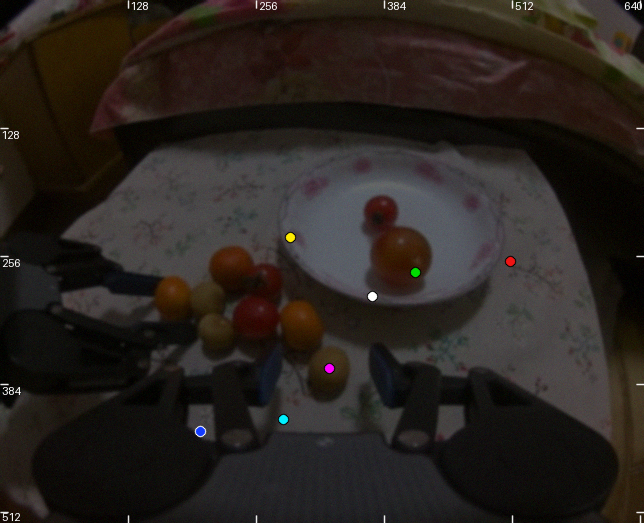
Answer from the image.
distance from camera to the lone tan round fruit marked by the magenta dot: 16.9 centimeters
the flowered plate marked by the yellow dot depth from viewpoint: 21.8 centimeters
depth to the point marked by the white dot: 18.3 centimeters
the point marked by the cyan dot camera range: 17.1 centimeters
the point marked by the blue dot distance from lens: 16.5 centimeters
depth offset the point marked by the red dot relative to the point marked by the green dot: 3.6 centimeters
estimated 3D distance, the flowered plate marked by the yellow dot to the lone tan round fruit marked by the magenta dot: 10.0 centimeters
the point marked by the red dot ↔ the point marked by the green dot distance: 11.0 centimeters
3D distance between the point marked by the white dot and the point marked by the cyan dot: 9.5 centimeters
